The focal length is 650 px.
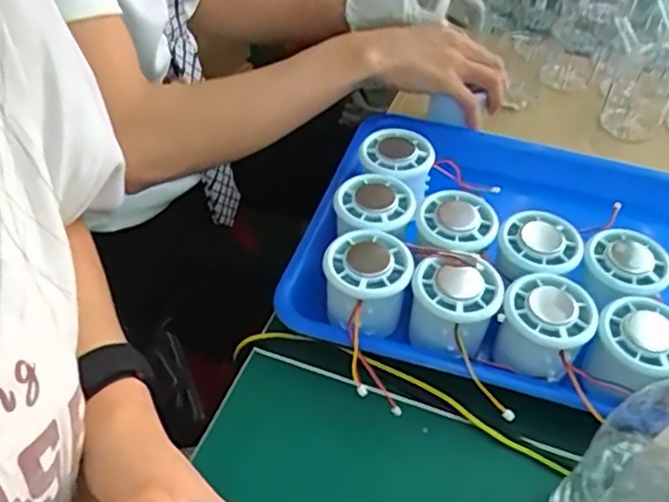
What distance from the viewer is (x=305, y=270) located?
1.429 ft

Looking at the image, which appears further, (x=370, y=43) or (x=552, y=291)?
(x=370, y=43)

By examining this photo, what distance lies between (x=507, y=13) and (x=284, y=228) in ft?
1.385

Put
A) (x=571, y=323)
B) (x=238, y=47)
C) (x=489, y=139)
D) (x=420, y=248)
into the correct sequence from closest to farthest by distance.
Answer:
1. (x=571, y=323)
2. (x=420, y=248)
3. (x=489, y=139)
4. (x=238, y=47)

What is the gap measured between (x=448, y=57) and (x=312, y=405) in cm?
29.5

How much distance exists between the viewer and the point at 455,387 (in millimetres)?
394

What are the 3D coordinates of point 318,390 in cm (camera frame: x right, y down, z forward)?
(-1.0, 9.0, 41.9)

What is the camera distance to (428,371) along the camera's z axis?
1.303ft

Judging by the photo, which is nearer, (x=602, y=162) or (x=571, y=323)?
(x=571, y=323)

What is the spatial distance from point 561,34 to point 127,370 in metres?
0.578

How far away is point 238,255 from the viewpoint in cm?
73.4

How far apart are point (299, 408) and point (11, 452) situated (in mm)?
187

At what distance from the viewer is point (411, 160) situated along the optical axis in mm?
468

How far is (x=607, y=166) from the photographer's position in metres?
0.513

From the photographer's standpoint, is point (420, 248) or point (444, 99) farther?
point (444, 99)

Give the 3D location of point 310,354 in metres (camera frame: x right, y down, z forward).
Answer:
(-0.016, 0.067, 0.423)

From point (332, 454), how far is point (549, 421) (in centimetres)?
13.3

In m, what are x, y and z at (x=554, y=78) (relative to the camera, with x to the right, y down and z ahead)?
(0.215, -0.168, 0.621)

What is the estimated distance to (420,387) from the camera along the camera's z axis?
40.7 cm

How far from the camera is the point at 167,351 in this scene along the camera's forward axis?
16.42 inches

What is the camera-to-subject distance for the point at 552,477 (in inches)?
14.75

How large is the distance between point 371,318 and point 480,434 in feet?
0.319

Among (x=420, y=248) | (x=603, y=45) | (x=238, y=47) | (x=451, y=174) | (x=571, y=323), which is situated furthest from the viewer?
(x=238, y=47)
